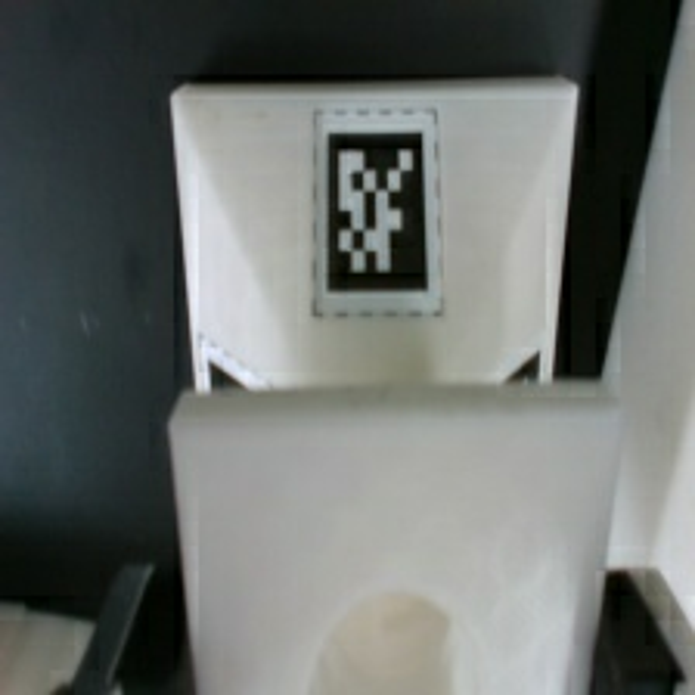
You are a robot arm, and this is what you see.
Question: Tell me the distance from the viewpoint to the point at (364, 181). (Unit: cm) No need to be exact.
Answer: 11 centimeters

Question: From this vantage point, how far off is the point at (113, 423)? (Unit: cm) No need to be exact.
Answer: 13 centimeters

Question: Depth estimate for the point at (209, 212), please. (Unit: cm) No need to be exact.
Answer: 11 centimeters

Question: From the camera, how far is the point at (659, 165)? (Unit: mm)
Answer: 112 millimeters

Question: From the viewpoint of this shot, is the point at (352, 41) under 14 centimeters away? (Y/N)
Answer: Y

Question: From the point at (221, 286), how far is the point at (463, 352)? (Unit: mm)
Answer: 56 millimeters

